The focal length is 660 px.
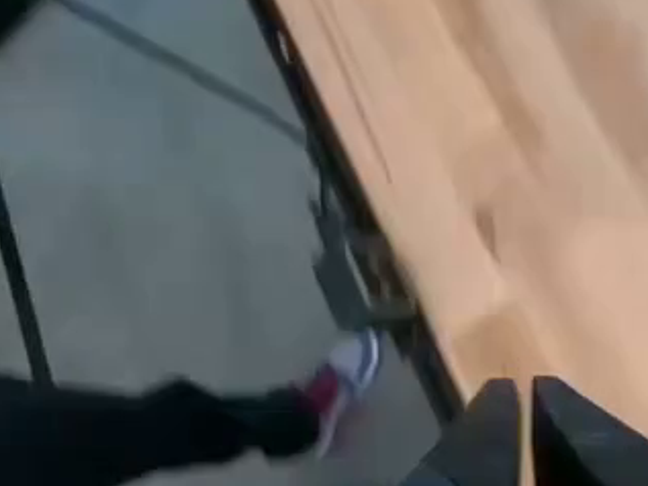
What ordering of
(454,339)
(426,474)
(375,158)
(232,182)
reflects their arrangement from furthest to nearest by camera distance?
(232,182)
(375,158)
(454,339)
(426,474)

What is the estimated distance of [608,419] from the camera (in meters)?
0.08

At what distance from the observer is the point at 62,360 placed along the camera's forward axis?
1.84 meters

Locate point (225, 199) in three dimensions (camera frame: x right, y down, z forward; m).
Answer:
(-0.213, -0.098, 1.597)

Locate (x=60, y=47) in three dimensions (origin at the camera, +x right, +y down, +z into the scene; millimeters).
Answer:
(-715, -540, 2076)

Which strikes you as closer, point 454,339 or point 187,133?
point 454,339

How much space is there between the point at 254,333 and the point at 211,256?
22.5 centimetres

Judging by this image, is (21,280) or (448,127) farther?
(21,280)

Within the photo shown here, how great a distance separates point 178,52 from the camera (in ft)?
5.82

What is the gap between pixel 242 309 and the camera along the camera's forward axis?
150.9 centimetres

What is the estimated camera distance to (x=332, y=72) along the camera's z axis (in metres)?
0.45

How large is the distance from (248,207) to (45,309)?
0.71 m

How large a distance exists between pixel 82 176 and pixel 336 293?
1.69m

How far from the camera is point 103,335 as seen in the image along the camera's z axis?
5.772 ft

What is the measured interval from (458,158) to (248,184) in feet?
3.97

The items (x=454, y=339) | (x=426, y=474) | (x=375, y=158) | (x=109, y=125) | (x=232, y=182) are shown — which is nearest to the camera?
(x=426, y=474)

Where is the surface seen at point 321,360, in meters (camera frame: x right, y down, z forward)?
(0.000, 0.240, 1.364)

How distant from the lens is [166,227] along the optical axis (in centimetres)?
169.5

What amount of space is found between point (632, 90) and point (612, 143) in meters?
0.03

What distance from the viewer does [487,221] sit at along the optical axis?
1.200 feet

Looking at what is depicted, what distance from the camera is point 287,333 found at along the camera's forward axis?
1427 mm

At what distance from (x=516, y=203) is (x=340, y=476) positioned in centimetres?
103.0

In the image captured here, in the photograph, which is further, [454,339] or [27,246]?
[27,246]
